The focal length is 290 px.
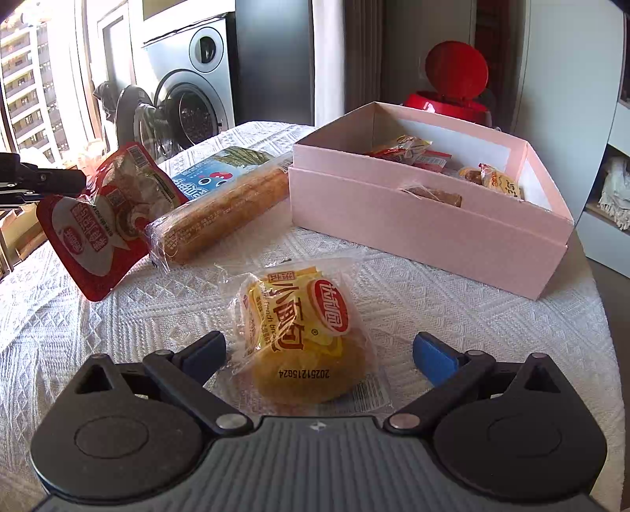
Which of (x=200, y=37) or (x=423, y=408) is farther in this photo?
(x=200, y=37)

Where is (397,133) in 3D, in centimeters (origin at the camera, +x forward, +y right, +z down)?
(31.4, 9.3, -15.6)

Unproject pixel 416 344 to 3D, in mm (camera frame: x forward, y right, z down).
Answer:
(125, 44, 35)

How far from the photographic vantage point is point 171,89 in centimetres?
97.6

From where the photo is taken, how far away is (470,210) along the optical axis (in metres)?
0.157

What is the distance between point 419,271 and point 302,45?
0.772 metres

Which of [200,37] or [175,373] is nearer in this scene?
[175,373]

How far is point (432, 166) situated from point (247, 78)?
0.844 meters

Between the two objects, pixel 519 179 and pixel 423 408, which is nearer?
pixel 423 408

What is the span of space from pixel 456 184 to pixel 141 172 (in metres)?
0.224

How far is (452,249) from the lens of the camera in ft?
0.581

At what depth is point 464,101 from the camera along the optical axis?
0.684 meters

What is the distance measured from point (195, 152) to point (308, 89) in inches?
20.29

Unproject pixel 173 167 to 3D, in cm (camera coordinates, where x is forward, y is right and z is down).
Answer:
(33.9, -19.1, -13.0)

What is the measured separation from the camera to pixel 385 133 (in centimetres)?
31.9

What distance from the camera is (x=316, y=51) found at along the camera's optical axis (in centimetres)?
57.6

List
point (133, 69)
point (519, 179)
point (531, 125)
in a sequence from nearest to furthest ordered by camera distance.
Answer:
point (519, 179), point (531, 125), point (133, 69)

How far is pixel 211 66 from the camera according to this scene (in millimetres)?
825

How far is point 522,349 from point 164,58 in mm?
1402

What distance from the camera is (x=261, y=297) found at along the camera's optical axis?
0.122 metres

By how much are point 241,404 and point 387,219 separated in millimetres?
140

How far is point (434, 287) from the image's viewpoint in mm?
182

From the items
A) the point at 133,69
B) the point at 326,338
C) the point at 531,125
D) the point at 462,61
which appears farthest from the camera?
the point at 133,69
